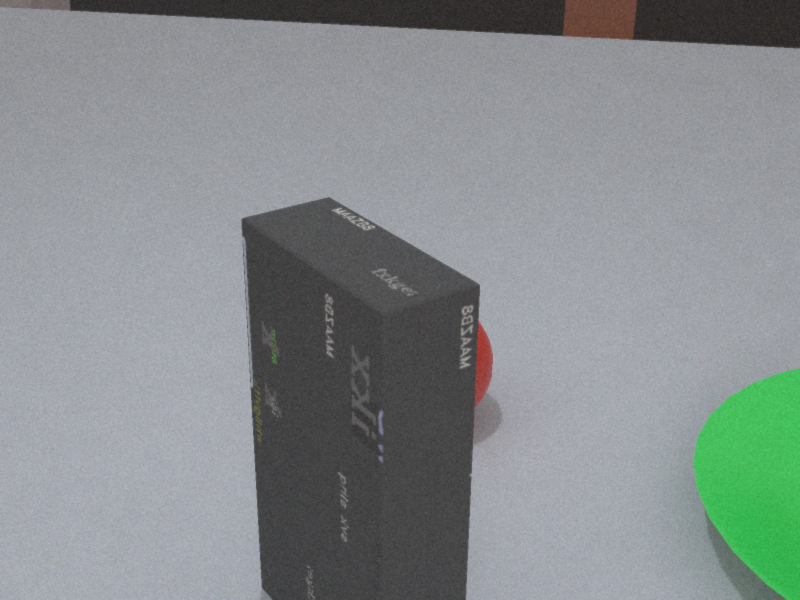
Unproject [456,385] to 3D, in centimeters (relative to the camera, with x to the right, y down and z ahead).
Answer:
(1.9, 2.8, 38.1)

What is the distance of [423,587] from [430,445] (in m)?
0.059

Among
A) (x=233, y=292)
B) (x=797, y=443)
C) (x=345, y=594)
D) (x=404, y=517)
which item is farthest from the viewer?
(x=233, y=292)

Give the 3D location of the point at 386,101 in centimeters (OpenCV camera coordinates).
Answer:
(-1.3, -19.1, 111.6)

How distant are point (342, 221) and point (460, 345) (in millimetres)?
70

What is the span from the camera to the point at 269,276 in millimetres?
409

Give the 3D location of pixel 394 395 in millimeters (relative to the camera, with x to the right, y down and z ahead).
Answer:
(-2, 30, 366)

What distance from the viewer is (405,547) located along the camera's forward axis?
0.397m

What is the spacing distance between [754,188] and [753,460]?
413mm

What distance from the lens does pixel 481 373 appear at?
1.905 feet

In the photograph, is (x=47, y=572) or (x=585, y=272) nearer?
(x=47, y=572)

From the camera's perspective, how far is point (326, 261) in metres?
0.383

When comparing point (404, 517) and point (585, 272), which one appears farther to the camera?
point (585, 272)

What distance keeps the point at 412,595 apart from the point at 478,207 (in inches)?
19.79

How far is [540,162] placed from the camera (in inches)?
38.08

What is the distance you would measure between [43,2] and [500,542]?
2086 mm

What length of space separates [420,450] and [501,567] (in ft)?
0.476

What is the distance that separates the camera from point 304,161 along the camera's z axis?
3.162 ft

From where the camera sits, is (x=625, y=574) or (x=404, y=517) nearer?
(x=404, y=517)

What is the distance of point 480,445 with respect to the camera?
59.0 centimetres

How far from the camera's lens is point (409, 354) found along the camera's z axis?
0.363 meters

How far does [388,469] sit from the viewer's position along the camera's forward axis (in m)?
0.377

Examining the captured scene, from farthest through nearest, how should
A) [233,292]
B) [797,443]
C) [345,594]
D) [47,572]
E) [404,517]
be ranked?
[233,292]
[797,443]
[47,572]
[345,594]
[404,517]
